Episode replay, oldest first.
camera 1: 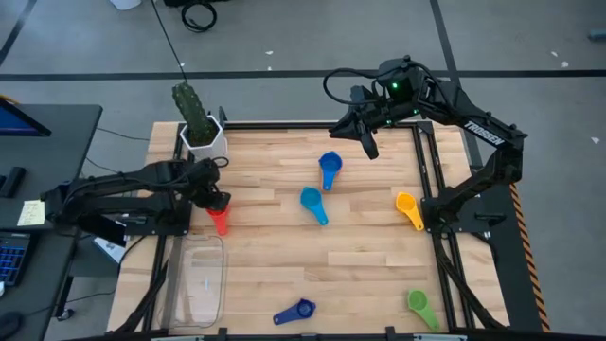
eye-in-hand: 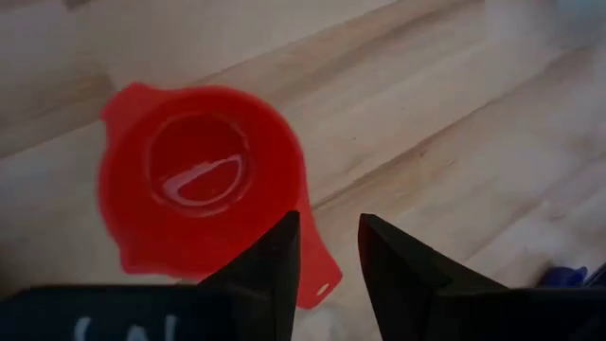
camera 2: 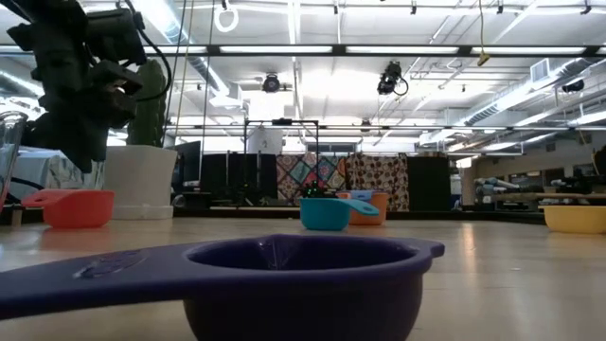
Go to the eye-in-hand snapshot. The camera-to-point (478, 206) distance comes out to eleven inches.
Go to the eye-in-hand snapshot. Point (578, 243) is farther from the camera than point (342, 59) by nine inches.
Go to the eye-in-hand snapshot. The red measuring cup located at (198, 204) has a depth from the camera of six inches.
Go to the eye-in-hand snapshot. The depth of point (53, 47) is five inches.
